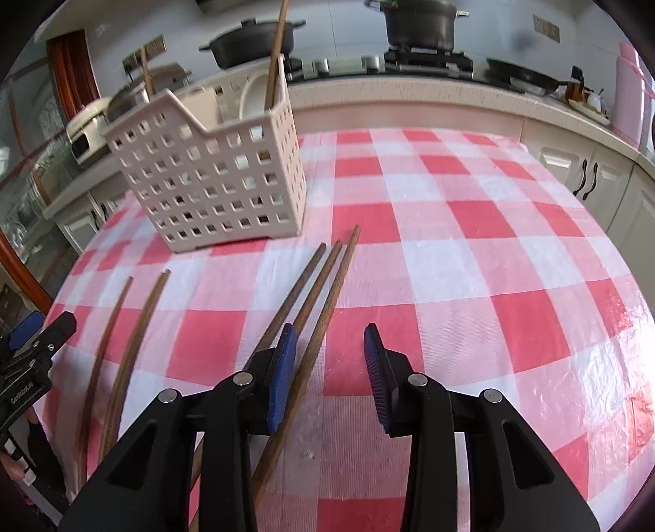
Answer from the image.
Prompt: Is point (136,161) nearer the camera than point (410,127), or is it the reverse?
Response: point (136,161)

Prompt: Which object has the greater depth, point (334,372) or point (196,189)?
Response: point (196,189)

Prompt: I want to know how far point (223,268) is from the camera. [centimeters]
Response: 20.4

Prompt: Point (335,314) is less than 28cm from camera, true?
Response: yes

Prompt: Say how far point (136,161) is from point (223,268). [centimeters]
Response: 12.2

